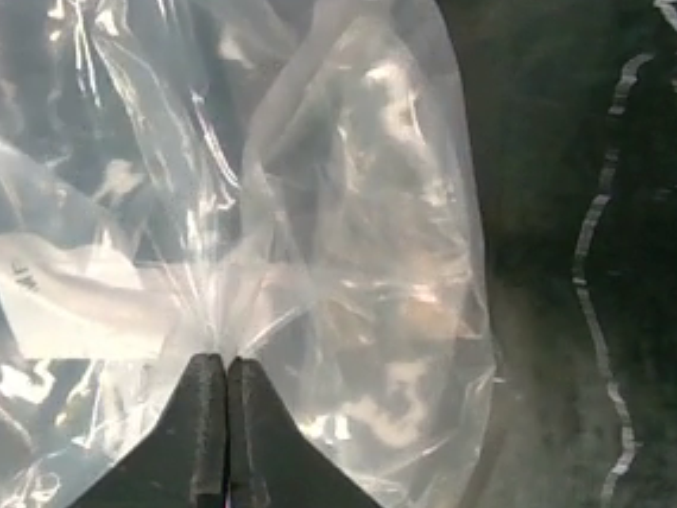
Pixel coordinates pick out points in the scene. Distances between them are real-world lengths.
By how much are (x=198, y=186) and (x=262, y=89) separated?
28mm

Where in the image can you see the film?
(15, 155)

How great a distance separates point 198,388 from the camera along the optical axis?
0.127 meters

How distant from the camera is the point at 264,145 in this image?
0.703ft

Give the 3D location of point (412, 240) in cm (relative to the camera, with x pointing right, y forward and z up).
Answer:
(1.5, 20.4, 0.3)

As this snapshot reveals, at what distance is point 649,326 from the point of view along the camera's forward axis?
0.613 ft

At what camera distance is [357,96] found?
0.670ft

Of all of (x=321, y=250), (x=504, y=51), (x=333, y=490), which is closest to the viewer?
(x=333, y=490)

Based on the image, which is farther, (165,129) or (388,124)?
(165,129)

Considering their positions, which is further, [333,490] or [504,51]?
[504,51]

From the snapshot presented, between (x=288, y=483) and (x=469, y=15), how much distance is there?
12.5 centimetres

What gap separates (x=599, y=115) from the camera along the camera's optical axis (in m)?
0.184

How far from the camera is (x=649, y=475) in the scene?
0.627 ft

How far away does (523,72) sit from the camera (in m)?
0.189

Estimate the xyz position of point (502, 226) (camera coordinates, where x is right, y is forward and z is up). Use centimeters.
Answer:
(3.3, 19.6, 0.6)

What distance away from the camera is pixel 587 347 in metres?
0.192

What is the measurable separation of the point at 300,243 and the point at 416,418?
0.154 feet

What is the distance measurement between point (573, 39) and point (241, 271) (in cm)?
8.7
